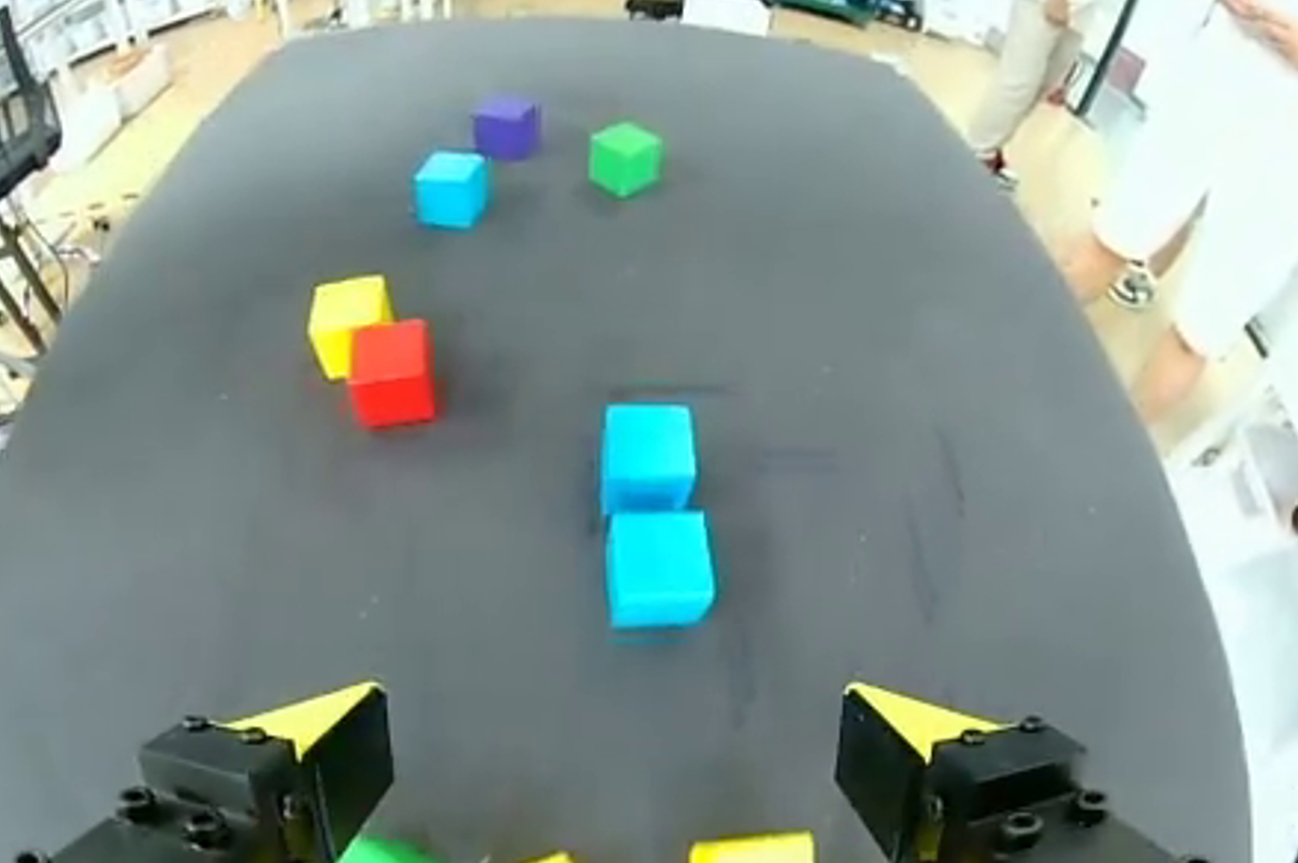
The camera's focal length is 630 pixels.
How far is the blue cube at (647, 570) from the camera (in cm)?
19.4
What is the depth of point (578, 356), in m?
0.270
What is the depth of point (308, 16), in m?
2.259
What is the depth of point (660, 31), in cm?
49.9
